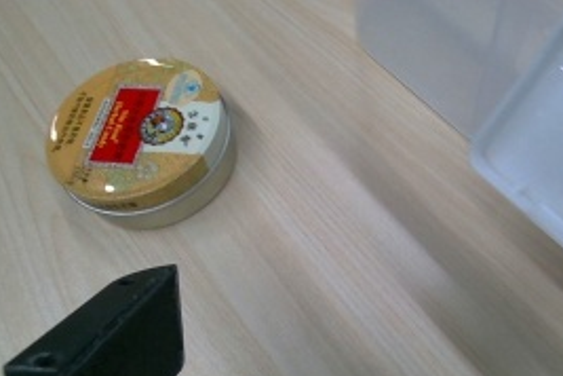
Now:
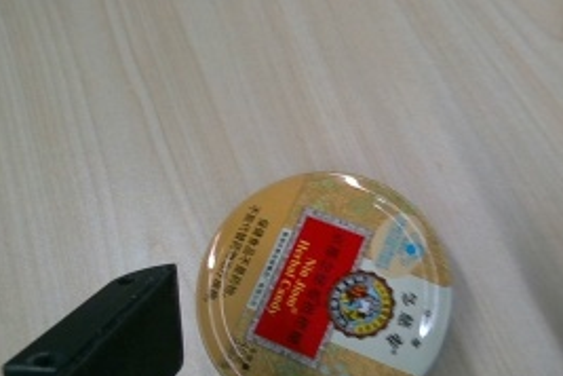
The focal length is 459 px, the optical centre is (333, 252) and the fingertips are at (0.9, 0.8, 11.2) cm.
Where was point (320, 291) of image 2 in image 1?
[132, 126]
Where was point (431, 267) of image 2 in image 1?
[206, 94]
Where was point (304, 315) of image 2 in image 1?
[123, 142]
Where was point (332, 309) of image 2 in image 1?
[142, 133]
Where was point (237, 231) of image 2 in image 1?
[71, 108]
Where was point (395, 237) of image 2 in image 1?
[180, 84]
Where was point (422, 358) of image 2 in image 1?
[204, 142]
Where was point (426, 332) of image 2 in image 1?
[206, 129]
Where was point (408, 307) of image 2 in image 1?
[192, 119]
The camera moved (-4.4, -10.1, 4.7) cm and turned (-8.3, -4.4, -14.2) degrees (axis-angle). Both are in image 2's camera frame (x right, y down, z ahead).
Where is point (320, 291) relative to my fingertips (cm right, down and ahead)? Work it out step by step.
In image 1: (132, 126)
Lens distortion: small
With the camera's turn undone = (132, 126) rotated by (8.3, 4.4, 14.2) degrees = (208, 13)
Parallax in y = 13 − 291 = -278 px
Pixels from centre = 13 − 252 = -239 px
Depth = (focal length × move down − pixels from centre × move ahead) / parallax = (459 × (-10.1) − (-239) × 4.7) / (-278) = (-4635.9 − (-1123.3)) / (-278) = -3512.6 / (-278) = 12.6 cm
Right of the camera = (x − centre x) × depth / focal length = (320 − 333) × 12.6 / 459 = -0.4 cm
Down from the camera = (y − centre y) × depth / focal length = (291 − 252) × 12.6 / 459 = 1.1 cm
From the fingertips = (right, down, depth) − fingertips = (-0.4, 1.1, 12.6) − (0.9, 0.8, 11.2) = (-1.3, 0.3, 1.4) cm
If I closed now, would that point be between the fingertips? maybe
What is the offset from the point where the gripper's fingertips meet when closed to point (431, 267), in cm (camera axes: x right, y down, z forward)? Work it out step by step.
In image 1: (206, 94)
Lens distortion: small
With the camera's turn undone = (206, 94) rotated by (8.3, 4.4, 14.2) degrees = (289, -5)
Parallax in y = -5 − 267 = -272 px
Pixels from centre = -5 − 252 = -257 px
Depth = (focal length × move down − pixels from centre × move ahead) / parallax = (459 × (-10.1) − (-257) × 4.7) / (-272) = (-4635.9 − (-1207.9)) / (-272) = -3428 / (-272) = 12.6 cm
Right of the camera = (x − centre x) × depth / focal length = (431 − 333) × 12.6 / 459 = 2.7 cm
Down from the camera = (y − centre y) × depth / focal length = (267 − 252) × 12.6 / 459 = 0.4 cm
From the fingertips = (right, down, depth) − fingertips = (2.7, 0.4, 12.6) − (0.9, 0.8, 11.2) = (1.8, -0.4, 1.4) cm
If I closed now, would that point be between the fingertips? maybe
